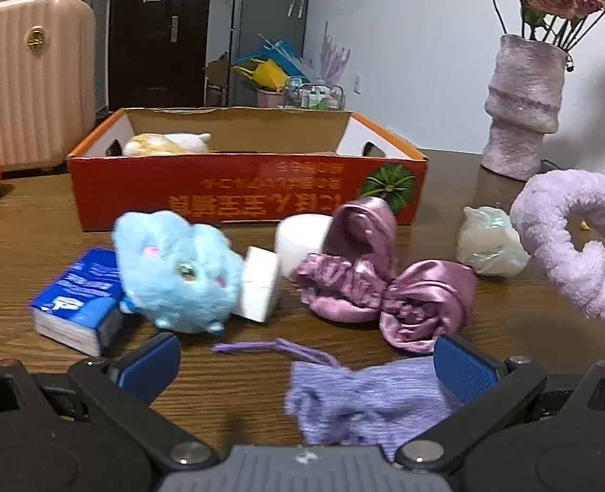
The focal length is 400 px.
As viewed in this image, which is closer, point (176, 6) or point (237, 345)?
point (237, 345)

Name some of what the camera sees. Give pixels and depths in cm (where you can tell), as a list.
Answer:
- red box (252, 198): 34.7 cm
- tissue pack (79, 301): 20.8 cm
- knitted purple pouch (364, 403)

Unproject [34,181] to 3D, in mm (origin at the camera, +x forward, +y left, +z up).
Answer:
(424, 345, 81)

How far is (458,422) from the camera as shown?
0.227ft

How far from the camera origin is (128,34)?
3.917 meters

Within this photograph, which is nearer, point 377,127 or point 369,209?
point 369,209

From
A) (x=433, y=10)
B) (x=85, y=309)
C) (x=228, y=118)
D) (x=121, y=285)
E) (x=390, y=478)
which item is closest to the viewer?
(x=390, y=478)

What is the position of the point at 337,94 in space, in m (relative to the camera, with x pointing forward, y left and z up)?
(2.032, -0.188, 0.816)

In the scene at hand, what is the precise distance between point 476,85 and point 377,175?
0.883 m

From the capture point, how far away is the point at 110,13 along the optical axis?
3.715m

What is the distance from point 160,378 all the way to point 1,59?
0.484 metres

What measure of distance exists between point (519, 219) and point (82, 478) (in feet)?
0.647

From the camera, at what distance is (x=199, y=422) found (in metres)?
0.181

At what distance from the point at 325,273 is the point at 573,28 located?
0.591m

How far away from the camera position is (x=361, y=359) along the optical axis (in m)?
0.232

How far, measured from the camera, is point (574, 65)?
0.637 meters

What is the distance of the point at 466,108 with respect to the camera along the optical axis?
3.533ft

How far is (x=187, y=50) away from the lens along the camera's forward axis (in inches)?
165.29
